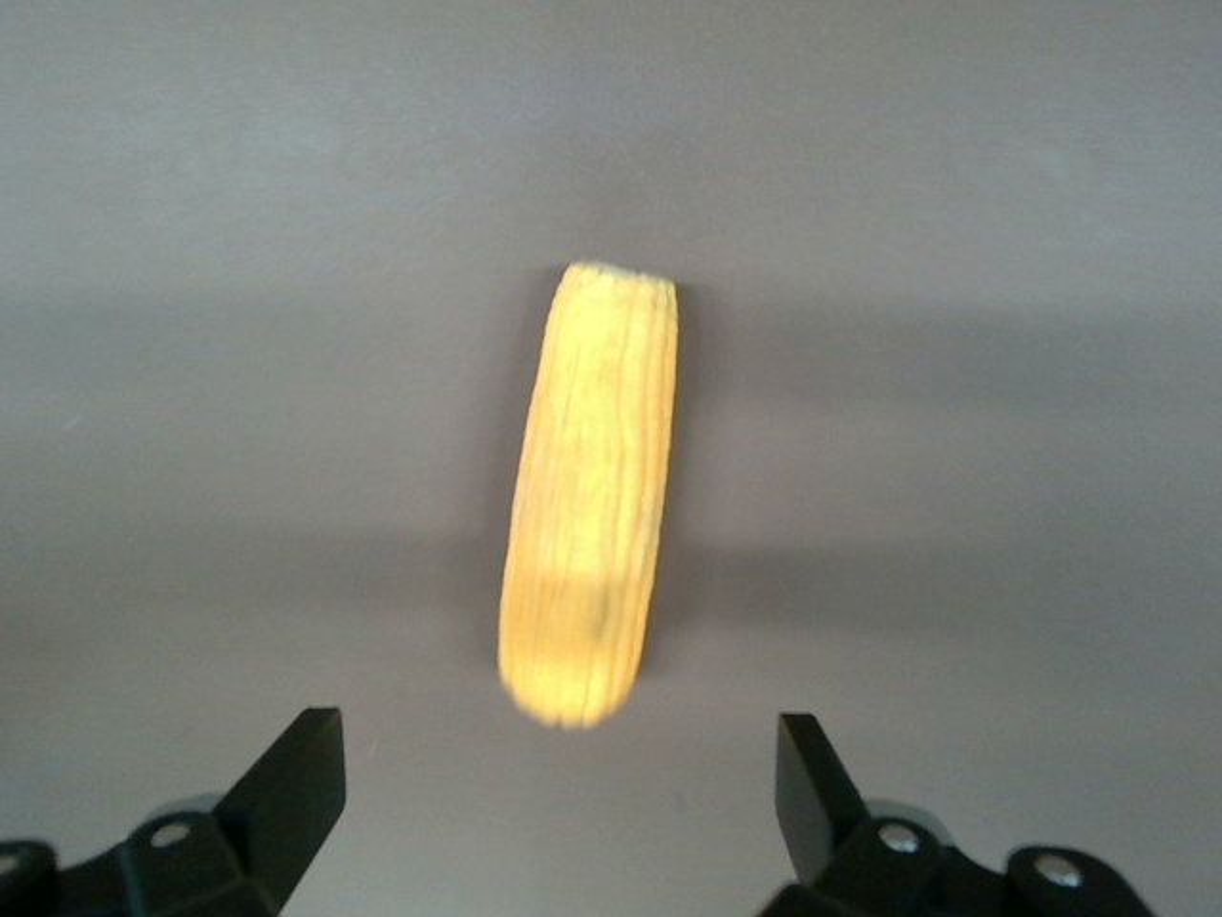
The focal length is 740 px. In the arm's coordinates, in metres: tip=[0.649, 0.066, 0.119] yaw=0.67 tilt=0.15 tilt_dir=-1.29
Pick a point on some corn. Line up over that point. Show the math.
Corn: at (592, 516)
Going straight down, the gripper lands at: (592, 592)
Offset right in the image: about 0.001 m
Offset up in the image: about 0.024 m
Image right, in the arm's axes = (cos(yaw), sin(yaw)) = (cos(0.67), sin(0.67)) = (0.784, 0.621)
Image up, in the arm's axes = (-sin(yaw), cos(yaw)) = (-0.621, 0.784)
Move = offset right * image right + offset up * image up = 0.001 * (0.784, 0.621) + 0.024 * (-0.621, 0.784) = (-0.014, 0.019) m
Goal = tip + move = (0.649, 0.066) + (-0.014, 0.019) = (0.635, 0.085) m
Length of the move = sqrt((-0.014)^2 + 0.019^2) = 0.024 m
Lined up before the move (within 0.02 m)? 0.024 >= 0.02, so no
